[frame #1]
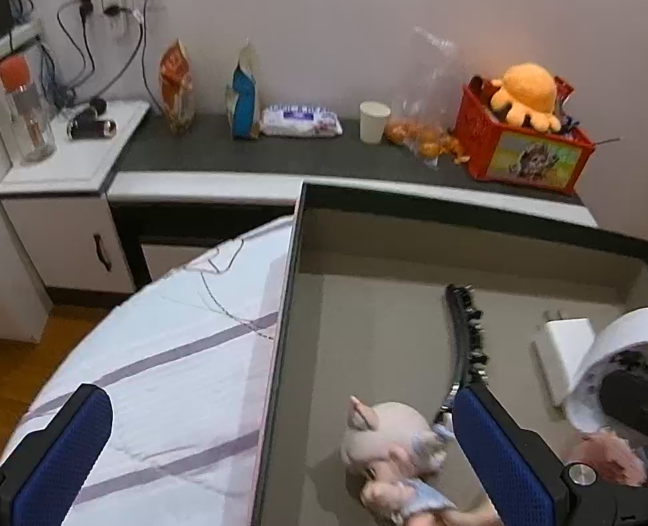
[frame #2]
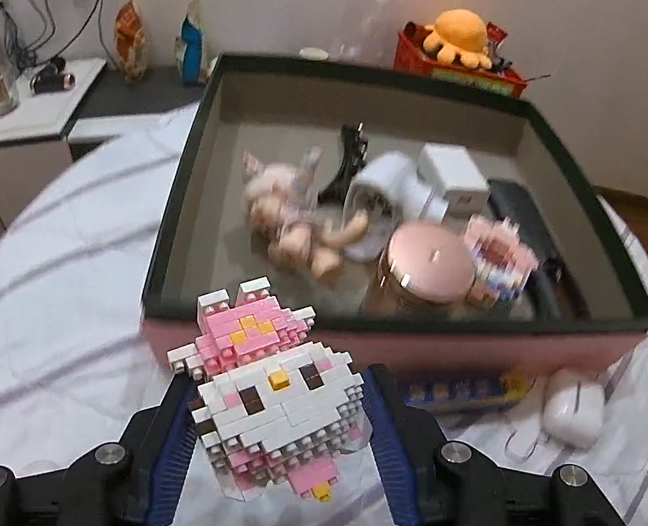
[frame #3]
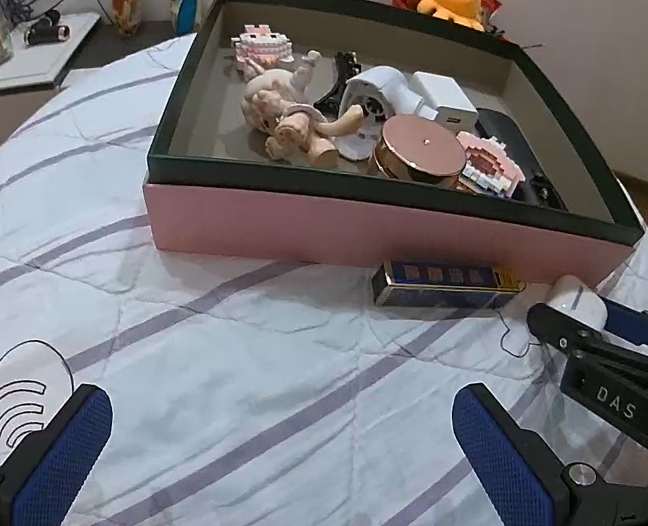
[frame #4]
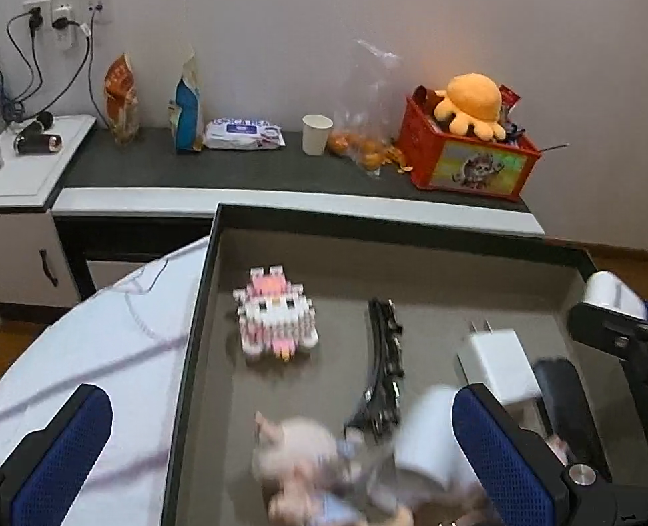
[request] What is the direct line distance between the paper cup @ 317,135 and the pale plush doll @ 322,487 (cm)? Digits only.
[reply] 91.5
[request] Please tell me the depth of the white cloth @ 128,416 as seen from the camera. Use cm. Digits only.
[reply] 19.2
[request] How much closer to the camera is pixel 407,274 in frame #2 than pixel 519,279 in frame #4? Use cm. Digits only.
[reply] 11.3
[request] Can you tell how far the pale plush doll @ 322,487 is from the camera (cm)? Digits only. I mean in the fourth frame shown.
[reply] 15.2
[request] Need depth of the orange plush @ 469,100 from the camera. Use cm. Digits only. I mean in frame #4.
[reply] 88.7
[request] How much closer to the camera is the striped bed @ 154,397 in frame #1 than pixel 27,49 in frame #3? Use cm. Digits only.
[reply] 54.1
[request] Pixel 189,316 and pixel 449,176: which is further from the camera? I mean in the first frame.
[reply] pixel 449,176
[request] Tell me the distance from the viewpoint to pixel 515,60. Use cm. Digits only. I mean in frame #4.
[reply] 98.2
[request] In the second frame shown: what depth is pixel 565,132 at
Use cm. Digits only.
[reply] 137.8
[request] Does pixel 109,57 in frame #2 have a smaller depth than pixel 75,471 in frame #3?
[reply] no
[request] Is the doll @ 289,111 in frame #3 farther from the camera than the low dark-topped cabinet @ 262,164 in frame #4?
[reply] no
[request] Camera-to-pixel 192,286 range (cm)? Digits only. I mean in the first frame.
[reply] 25.1
